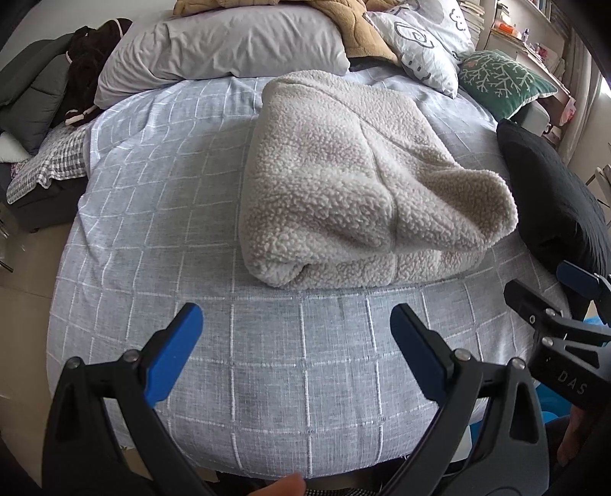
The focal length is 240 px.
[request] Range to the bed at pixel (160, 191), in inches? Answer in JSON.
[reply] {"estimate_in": 12.7}
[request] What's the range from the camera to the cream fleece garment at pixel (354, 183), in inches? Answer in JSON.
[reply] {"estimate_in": 6.6}
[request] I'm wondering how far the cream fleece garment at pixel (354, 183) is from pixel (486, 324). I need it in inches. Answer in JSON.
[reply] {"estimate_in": 9.1}
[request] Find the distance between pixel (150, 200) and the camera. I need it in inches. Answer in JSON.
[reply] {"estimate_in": 12.4}
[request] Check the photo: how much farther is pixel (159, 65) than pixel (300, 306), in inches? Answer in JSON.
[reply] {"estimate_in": 8.4}
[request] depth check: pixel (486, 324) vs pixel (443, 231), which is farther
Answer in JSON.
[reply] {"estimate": "pixel (486, 324)"}
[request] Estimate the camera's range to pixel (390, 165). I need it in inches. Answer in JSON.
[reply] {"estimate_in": 7.6}
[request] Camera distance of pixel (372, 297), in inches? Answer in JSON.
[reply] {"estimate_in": 9.2}
